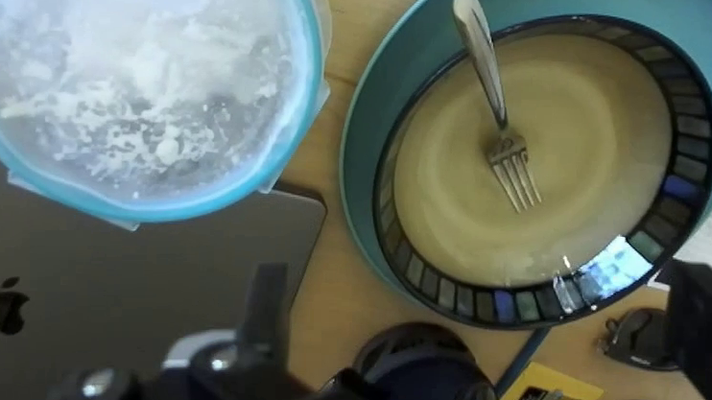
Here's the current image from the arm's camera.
Determine whether the spot at (x=61, y=227) is located at a distance greater than 60 cm from the camera. No
Locate the silver fork and estimate the distance from the camera (cm). (x=486, y=69), 36.1 cm
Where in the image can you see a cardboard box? I can't answer that: there isn't a cardboard box in the photo.
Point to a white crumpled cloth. I don't see the white crumpled cloth anywhere in the frame.
